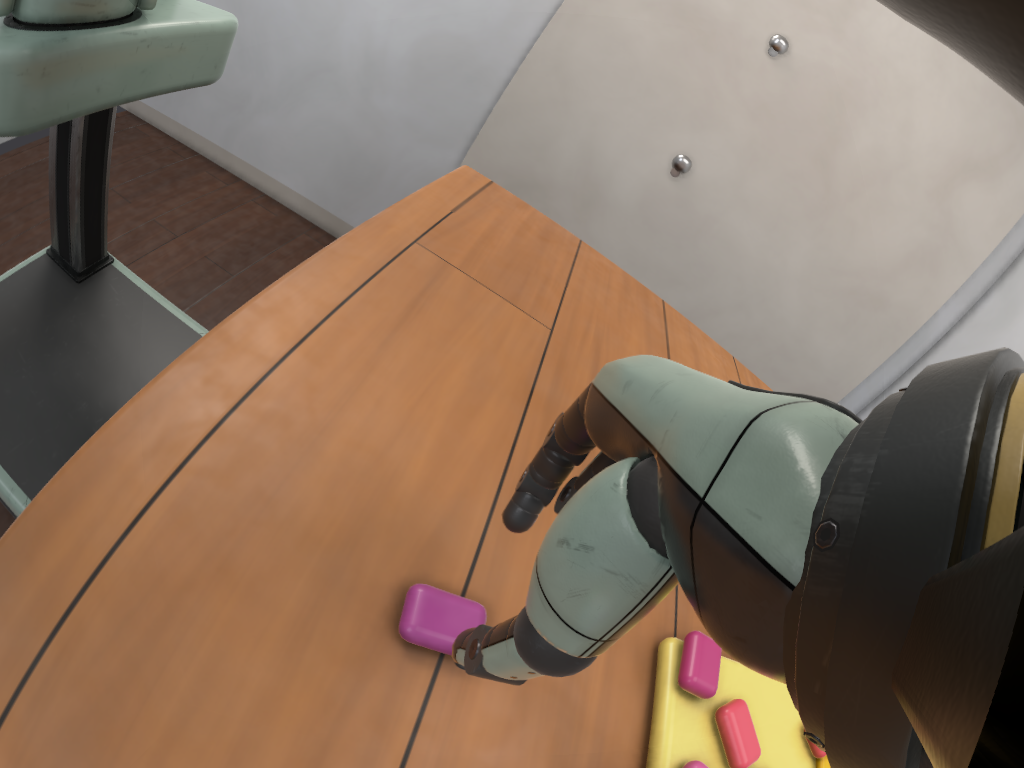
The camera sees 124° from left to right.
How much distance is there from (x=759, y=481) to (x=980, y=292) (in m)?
1.913

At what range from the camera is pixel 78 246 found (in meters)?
0.581

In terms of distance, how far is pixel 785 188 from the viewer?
1106 mm

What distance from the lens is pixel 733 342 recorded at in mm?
1427

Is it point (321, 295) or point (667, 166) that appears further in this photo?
point (667, 166)

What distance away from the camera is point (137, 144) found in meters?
1.283

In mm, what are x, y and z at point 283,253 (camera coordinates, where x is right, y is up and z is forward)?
(-736, 420, 1365)

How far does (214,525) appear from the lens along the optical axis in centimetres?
17.5

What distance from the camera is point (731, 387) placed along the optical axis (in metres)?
0.091

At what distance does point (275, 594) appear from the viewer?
0.172 metres

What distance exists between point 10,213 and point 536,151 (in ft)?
5.502

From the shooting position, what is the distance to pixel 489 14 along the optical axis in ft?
3.382

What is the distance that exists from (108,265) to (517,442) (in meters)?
0.931

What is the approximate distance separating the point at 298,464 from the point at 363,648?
9.6 cm

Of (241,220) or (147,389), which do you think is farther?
(241,220)

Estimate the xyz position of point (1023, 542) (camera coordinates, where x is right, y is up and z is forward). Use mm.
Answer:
(19, -6, 9)

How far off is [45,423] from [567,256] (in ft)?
2.656

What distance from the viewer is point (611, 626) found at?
89 millimetres

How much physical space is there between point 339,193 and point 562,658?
1.647 meters

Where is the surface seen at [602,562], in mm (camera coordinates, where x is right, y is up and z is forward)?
(17, -34, 85)

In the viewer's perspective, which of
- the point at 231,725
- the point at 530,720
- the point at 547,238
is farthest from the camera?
the point at 547,238

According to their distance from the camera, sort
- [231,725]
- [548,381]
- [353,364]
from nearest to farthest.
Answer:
[231,725]
[353,364]
[548,381]

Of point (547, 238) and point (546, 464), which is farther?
point (547, 238)
